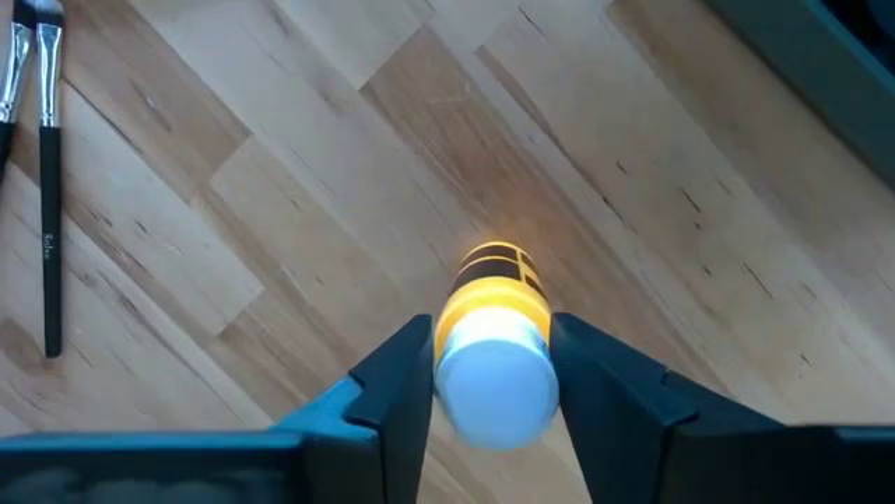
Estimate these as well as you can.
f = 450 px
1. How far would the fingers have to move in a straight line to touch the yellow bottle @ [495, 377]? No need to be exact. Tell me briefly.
The yellow bottle @ [495, 377] lies roughly 2cm from the fingertips.
